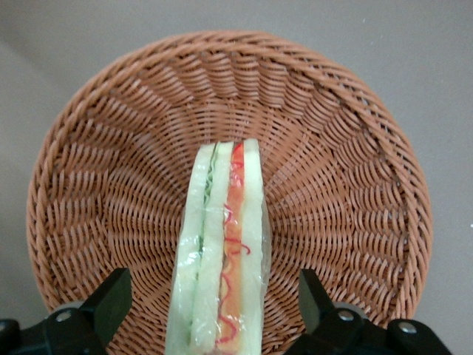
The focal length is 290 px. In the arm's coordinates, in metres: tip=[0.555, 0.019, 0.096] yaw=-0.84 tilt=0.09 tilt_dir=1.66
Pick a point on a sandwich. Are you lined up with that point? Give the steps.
Sandwich: pixel (222, 251)
Where the gripper would land: (217, 273)
Offset right in the image ≈ 0.003 m
Offset up in the image ≈ 0.012 m
Image right, in the arm's axes = (cos(yaw), sin(yaw)) = (cos(-0.84), sin(-0.84)) = (0.667, -0.745)
Image up, in the arm's axes = (-sin(yaw), cos(yaw)) = (0.745, 0.667)
Move = offset right × image right + offset up × image up = 0.003 × (0.667, -0.745) + 0.012 × (0.745, 0.667) = (0.011, 0.006) m
New position = tip + move = (0.555, 0.019) + (0.011, 0.006) = (0.566, 0.025) m
Length of the move = √(0.011² + 0.006²) = 0.013 m
Lined up (within 0.02 m)? 0.013 < 0.02, so yes
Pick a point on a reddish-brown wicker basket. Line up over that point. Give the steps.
Reddish-brown wicker basket: pixel (347, 148)
Where the gripper would land: (217, 273)
Offset right in the image ≈ 0.091 m
Offset up in the image ≈ 0.070 m
Image right, in the arm's axes = (cos(yaw), sin(yaw)) = (cos(-0.84), sin(-0.84)) = (0.667, -0.745)
Image up, in the arm's axes = (-sin(yaw), cos(yaw)) = (0.745, 0.667)
Move = offset right × image right + offset up × image up = 0.091 × (0.667, -0.745) + 0.070 × (0.745, 0.667) = (0.113, -0.021) m
New position = tip + move = (0.555, 0.019) + (0.113, -0.021) = (0.668, -0.002) m
Length of the move = √(0.113² + (-0.021)²) = 0.115 m
Lined up before the move (within 0.02 m)? 0.115 ≥ 0.02, so no
